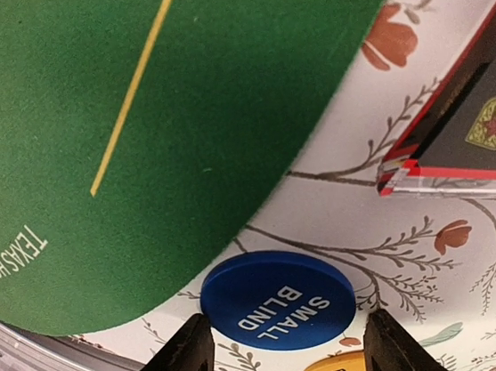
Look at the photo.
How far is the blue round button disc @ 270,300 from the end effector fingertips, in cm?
1.9cm.
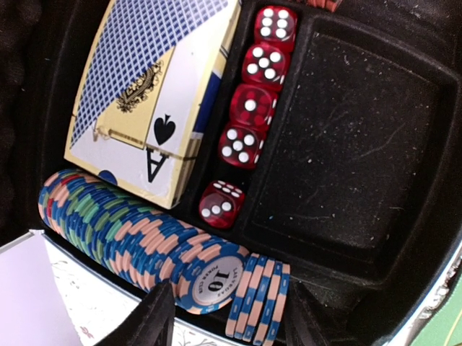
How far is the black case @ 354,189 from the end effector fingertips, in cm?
7.0cm.
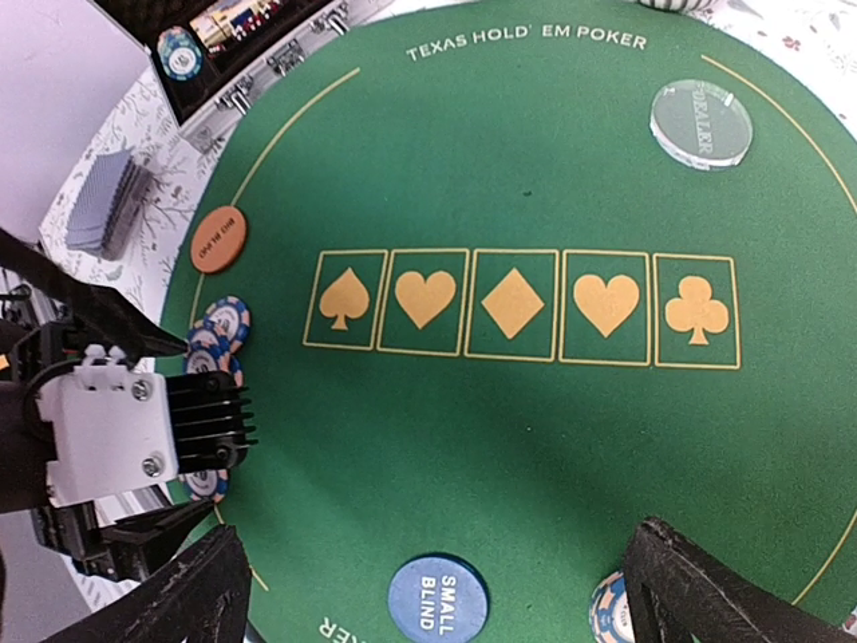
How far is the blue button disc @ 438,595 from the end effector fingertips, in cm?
11.9cm.
